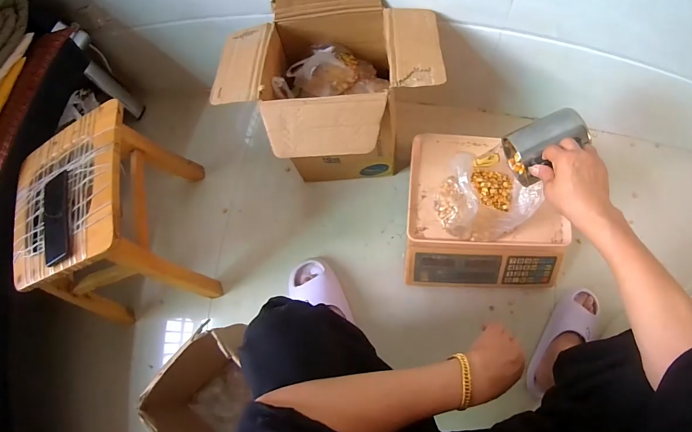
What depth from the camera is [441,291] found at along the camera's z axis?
0.75m

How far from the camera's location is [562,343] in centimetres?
61.8

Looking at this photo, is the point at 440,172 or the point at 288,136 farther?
the point at 440,172

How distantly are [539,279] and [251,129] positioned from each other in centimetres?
79.4

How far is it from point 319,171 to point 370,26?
13.09 inches

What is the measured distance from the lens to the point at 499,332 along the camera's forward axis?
1.308 ft

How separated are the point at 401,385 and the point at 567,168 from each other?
0.29 metres

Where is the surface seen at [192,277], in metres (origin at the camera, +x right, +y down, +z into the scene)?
(-0.336, 0.135, 0.732)

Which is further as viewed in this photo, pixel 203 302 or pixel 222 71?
pixel 203 302

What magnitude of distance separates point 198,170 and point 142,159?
19.8 cm

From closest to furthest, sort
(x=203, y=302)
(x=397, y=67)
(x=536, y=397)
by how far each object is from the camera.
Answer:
(x=397, y=67), (x=536, y=397), (x=203, y=302)

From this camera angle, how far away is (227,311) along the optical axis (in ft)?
2.66

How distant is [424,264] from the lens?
2.378 feet

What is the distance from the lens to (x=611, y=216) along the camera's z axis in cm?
31.0

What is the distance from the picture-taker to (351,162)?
773 mm

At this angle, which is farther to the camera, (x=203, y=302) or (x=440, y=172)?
(x=203, y=302)

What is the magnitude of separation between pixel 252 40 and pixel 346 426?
0.64 m

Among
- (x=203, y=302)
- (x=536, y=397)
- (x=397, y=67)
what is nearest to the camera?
(x=397, y=67)

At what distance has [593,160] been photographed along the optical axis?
342mm

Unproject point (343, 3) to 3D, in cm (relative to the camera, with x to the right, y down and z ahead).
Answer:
(-1.8, -38.9, 59.5)

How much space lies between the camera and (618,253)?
29.0 cm

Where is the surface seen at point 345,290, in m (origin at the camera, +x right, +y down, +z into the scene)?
(-0.004, 0.162, 0.782)

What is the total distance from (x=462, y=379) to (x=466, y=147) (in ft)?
1.69
